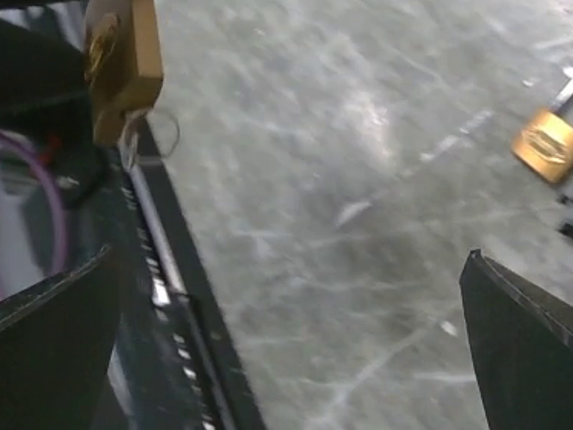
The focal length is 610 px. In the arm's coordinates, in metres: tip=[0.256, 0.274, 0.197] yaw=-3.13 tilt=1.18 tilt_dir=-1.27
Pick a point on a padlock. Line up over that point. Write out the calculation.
Padlock: at (552, 146)
Spot straight below the gripper: (514, 296)
Gap right in the image: about 0.026 m
Gap up in the image: about 0.069 m
Image right, in the arm's axes = (cos(yaw), sin(yaw)) = (cos(-3.13), sin(-3.13)) = (-1.000, -0.012)
Image up, in the arm's axes = (-sin(yaw), cos(yaw)) = (0.012, -1.000)
Move = gap right * image right + gap up * image up = 0.026 * (-1.000, -0.012) + 0.069 * (0.012, -1.000) = (-0.025, -0.069) m
Goal = tip + move = (0.256, 0.274) + (-0.025, -0.069) = (0.231, 0.205) m
Distance to move = sqrt((-0.025)^2 + (-0.069)^2) = 0.073 m
Lined up before moving (within 0.02 m)? 0.073 >= 0.02, so no
